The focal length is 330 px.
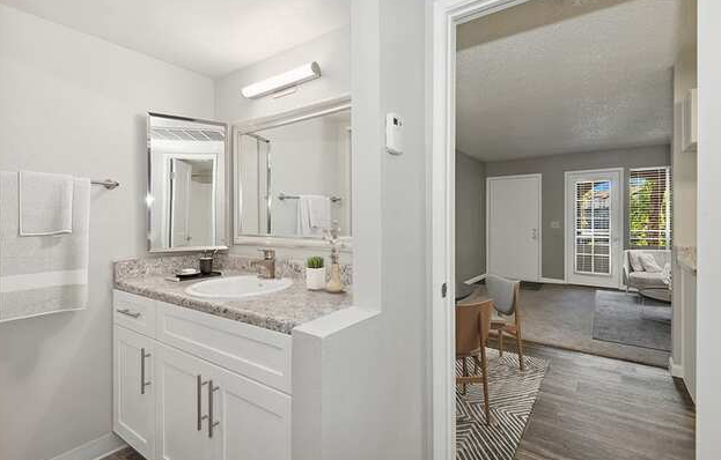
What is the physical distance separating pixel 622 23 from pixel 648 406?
2407 mm

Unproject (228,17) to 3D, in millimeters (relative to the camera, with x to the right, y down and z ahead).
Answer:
(-652, -1051, 1635)

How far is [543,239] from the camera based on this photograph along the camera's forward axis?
6.15 meters

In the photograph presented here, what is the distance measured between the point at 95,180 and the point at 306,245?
45.7 inches

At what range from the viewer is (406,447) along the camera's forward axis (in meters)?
1.22

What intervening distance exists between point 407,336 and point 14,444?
1905 millimetres

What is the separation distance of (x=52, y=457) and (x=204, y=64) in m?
2.28

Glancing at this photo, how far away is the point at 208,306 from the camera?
4.16 feet

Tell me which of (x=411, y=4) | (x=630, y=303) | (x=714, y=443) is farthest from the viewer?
(x=630, y=303)

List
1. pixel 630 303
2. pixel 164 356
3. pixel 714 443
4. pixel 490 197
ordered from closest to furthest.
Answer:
1. pixel 714 443
2. pixel 164 356
3. pixel 630 303
4. pixel 490 197

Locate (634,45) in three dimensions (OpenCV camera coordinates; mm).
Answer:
(1879, -1264, 2219)

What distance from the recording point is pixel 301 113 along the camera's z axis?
1.91 metres

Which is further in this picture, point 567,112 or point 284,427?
point 567,112

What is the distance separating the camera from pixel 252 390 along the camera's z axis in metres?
1.13

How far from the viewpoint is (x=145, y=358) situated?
1.59 metres

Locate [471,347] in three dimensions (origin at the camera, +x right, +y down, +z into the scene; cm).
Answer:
(67, 71, 199)

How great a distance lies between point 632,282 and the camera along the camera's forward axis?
4.34 metres

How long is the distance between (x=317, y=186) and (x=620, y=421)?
2282 millimetres

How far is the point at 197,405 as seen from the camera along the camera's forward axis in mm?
1322

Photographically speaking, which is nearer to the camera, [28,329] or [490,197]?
[28,329]

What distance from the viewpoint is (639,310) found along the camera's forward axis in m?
4.19

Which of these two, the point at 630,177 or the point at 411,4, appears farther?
the point at 630,177

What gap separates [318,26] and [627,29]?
6.34 ft
